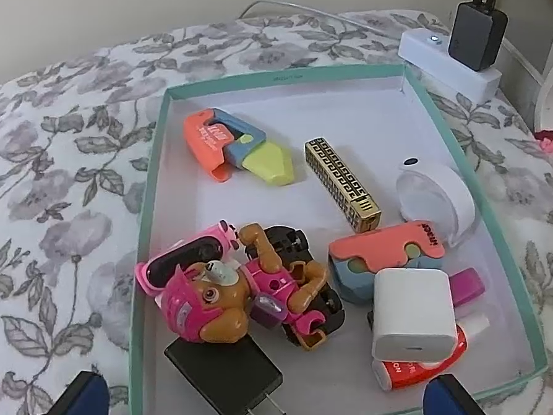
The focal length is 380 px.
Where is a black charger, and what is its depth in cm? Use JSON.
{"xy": [475, 34], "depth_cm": 27.8}
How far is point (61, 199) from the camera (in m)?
0.31
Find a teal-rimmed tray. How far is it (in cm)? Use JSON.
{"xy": [287, 76], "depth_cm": 32.5}
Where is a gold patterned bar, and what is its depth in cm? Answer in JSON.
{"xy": [342, 183], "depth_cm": 25.1}
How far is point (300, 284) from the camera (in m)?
0.20
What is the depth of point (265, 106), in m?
0.34
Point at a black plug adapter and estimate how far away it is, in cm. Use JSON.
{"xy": [224, 378], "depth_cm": 18.8}
